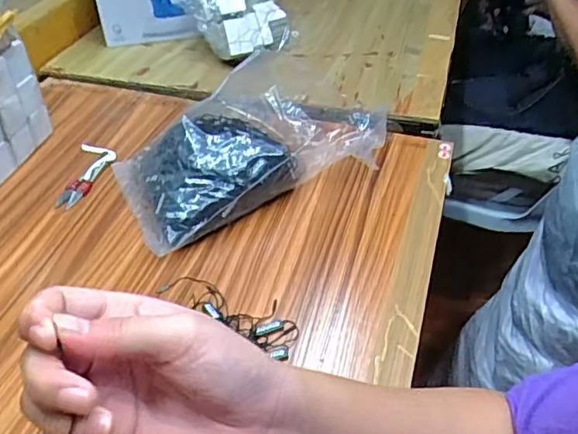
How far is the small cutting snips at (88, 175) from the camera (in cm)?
69.0
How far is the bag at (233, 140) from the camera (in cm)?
66.7
